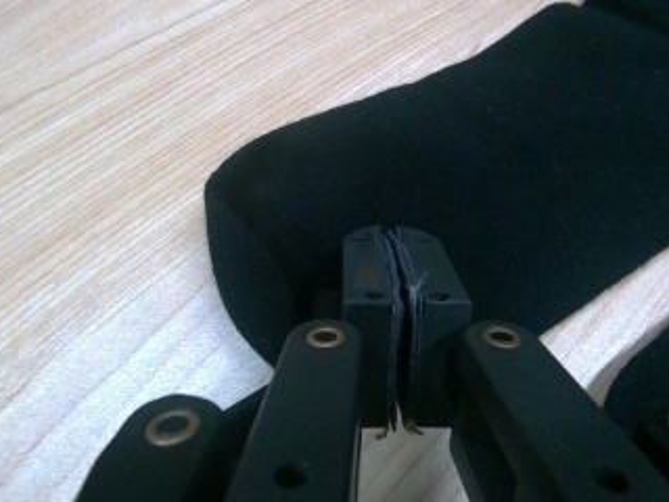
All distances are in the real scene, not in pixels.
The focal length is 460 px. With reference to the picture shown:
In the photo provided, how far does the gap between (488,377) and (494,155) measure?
81mm

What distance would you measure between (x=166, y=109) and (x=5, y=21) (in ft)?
0.276

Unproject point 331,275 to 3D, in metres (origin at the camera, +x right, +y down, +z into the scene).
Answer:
(-0.001, 0.005, 0.098)

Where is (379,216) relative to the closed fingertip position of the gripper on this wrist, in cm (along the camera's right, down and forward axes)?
(-0.2, -1.6, -0.9)

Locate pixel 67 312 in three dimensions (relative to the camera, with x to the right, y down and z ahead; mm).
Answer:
(-69, 16, 118)

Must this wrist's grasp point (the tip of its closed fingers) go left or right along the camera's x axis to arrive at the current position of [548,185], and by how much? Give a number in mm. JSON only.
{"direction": "right", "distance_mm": 46}

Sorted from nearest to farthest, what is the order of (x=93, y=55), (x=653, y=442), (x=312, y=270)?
(x=653, y=442)
(x=312, y=270)
(x=93, y=55)

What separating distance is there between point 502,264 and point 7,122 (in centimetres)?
15.8

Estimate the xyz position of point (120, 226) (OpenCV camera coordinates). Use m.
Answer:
(-0.060, -0.007, 0.128)

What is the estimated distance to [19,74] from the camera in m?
0.159

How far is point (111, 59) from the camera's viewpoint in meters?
0.159

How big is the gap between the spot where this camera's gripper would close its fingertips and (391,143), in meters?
0.041

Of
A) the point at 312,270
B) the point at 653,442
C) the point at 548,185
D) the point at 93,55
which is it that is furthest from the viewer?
the point at 93,55

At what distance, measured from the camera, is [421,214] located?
10.5 centimetres

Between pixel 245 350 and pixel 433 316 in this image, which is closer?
pixel 433 316

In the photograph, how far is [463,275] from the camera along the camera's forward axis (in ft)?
0.315

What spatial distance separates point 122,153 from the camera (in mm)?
140

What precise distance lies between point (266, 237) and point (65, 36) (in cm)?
13.0

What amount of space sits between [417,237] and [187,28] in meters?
0.125

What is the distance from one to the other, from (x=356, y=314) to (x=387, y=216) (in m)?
0.035

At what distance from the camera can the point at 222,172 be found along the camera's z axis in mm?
121

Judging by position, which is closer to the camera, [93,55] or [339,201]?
[339,201]

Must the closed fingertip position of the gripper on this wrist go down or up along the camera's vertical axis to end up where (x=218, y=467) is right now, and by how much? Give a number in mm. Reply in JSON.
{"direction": "down", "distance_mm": 20}

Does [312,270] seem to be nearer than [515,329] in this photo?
No

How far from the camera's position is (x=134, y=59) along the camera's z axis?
159 mm

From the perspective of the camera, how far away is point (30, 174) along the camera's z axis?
13.9 centimetres

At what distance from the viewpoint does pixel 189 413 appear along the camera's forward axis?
0.061m
